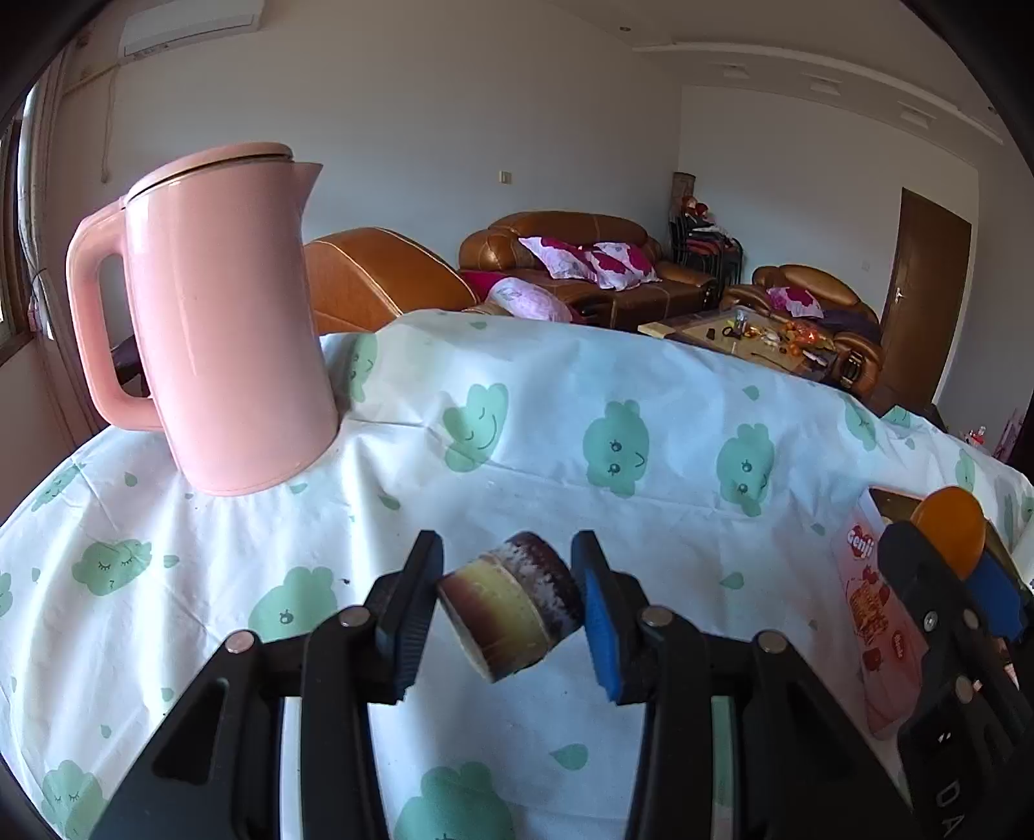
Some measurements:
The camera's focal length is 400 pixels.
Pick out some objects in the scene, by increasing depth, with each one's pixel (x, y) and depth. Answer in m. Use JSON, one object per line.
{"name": "pink electric kettle", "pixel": [209, 243], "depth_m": 0.145}
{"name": "brown leather armchair", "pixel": [360, 279], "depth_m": 1.002}
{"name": "pink floral pillow", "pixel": [522, 298], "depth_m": 1.227}
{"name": "wooden coffee table", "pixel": [815, 362], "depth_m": 1.446}
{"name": "pink floral pillow", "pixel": [561, 260], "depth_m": 2.122}
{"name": "pink floral pillow", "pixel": [610, 273], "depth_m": 2.354}
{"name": "pink floral pillow", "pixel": [798, 302], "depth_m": 2.504}
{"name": "pink floral pillow", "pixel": [631, 256], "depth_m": 2.667}
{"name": "brown leather sofa", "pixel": [680, 291], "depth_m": 2.671}

